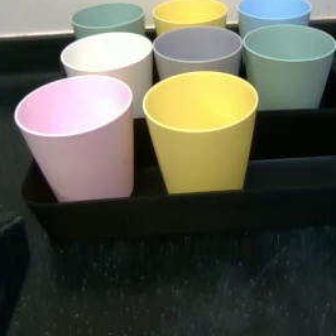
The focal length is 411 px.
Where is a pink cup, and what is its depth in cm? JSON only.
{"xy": [76, 138], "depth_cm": 24.4}
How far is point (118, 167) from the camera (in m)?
0.274
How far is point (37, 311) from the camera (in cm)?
24.3
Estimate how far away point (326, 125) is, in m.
0.331
